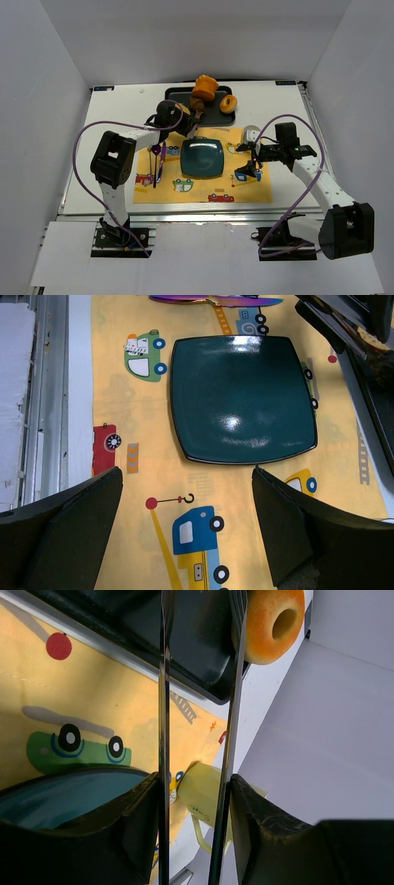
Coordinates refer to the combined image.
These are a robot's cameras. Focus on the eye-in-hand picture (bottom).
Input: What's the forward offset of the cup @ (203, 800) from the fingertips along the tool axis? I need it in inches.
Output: 3.4 in.
